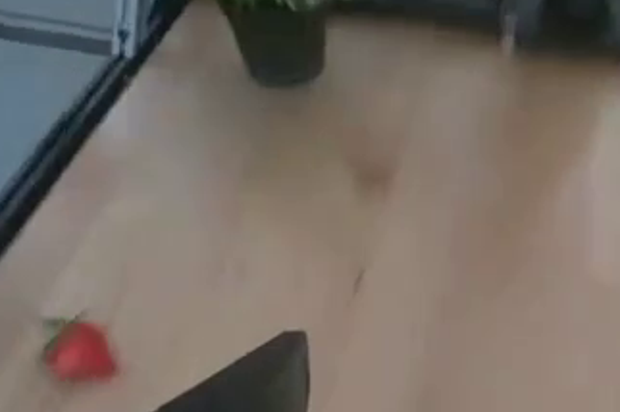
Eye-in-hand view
> For the red strawberry, is its width over 85 millimeters? Yes or no?
no
> If I'm looking through this camera, how far away is the red strawberry? Give it in millimetres.
roughly 341 millimeters
